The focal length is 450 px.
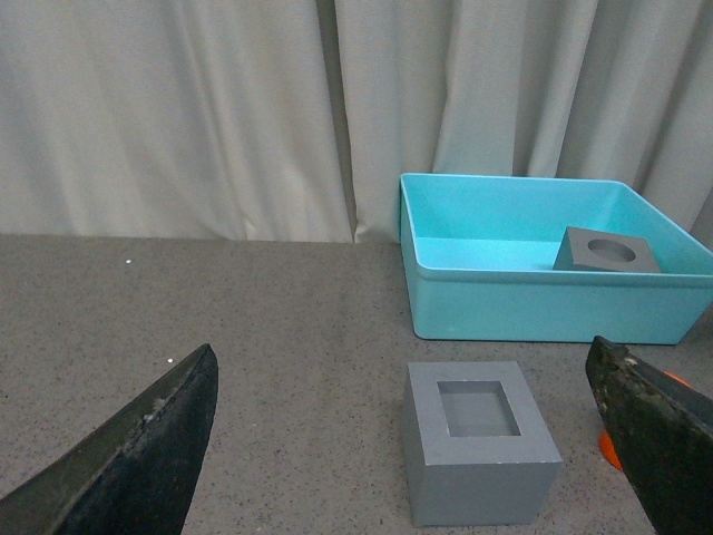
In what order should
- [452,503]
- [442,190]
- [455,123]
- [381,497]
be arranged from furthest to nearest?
[442,190]
[455,123]
[381,497]
[452,503]

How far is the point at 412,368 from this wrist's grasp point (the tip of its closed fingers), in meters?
0.251

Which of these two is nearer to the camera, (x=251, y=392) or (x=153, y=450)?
(x=153, y=450)

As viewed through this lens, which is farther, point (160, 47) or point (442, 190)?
point (442, 190)

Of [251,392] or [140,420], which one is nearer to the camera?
[140,420]

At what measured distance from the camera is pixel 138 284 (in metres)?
0.559

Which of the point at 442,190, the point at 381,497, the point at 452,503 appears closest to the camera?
the point at 452,503

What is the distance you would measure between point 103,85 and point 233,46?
16.7 centimetres

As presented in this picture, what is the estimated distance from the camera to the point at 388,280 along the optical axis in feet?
1.912

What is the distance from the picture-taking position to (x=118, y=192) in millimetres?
619

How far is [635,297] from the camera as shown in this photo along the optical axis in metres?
0.442

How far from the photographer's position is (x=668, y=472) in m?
0.078

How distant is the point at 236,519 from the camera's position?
1.052 ft

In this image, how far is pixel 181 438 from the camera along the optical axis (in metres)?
0.080

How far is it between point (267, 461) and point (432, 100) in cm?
46.2

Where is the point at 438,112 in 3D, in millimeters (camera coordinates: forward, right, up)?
(577, 107, 211)

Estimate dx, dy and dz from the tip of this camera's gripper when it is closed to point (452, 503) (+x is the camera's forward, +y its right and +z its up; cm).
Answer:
(20.2, 5.6, -13.9)

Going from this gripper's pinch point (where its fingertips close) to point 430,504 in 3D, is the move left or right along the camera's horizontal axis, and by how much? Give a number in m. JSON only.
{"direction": "right", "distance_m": 0.041}

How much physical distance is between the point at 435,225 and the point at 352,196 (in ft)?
0.428

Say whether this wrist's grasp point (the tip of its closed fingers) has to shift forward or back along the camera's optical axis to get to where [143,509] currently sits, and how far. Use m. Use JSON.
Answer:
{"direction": "back", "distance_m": 0.032}

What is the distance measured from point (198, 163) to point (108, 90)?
0.429 feet

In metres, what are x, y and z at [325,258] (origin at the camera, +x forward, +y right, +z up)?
(0.624, -0.042, 0.023)

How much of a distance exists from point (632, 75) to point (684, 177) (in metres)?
0.177

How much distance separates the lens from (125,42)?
1.650ft

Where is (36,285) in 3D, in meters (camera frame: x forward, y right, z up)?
(0.551, -0.400, -0.015)

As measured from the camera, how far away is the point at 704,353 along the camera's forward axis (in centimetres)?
48.2

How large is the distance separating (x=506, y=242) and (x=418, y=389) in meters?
0.409
